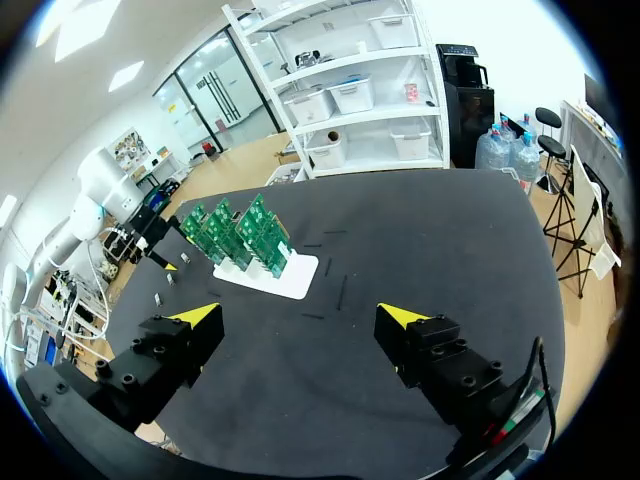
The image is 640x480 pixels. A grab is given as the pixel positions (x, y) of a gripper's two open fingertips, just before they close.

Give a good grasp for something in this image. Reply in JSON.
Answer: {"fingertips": [[238, 251], [275, 204]]}

